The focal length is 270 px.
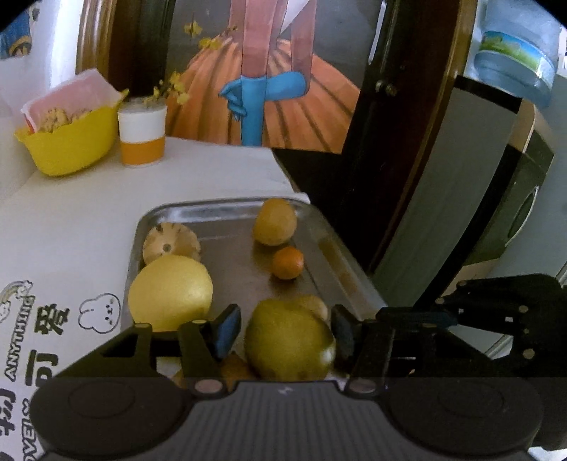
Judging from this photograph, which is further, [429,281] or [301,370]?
[429,281]

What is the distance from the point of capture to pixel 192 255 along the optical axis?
20.0 cm

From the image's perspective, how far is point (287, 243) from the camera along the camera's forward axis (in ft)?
0.899

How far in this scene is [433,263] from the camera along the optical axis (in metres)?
0.686

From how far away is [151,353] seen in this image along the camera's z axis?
0.077 metres

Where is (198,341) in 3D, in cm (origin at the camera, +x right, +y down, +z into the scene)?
(-3.2, 3.5, 8.8)

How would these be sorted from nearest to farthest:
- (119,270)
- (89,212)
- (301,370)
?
1. (301,370)
2. (119,270)
3. (89,212)

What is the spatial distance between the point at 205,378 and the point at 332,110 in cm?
85.6

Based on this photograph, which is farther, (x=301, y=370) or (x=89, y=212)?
(x=89, y=212)

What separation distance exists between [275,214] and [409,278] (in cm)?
69.4

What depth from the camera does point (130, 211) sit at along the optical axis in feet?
0.902

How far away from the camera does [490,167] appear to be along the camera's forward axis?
0.470 meters

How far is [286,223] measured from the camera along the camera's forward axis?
9.75 inches

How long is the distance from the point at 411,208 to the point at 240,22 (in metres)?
0.747

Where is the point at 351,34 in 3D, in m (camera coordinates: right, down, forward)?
(0.203, -0.646, 0.590)

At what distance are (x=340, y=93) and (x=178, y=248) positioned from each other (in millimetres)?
763

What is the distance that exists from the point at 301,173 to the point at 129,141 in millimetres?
639

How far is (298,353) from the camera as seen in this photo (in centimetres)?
11.1

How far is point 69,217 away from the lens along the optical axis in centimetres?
24.3

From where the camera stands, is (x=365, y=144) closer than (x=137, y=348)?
No

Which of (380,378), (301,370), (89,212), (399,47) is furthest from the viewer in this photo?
(399,47)

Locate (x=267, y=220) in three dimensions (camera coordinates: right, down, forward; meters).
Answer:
(-0.017, -0.024, 0.244)

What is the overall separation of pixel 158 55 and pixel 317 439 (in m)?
0.792
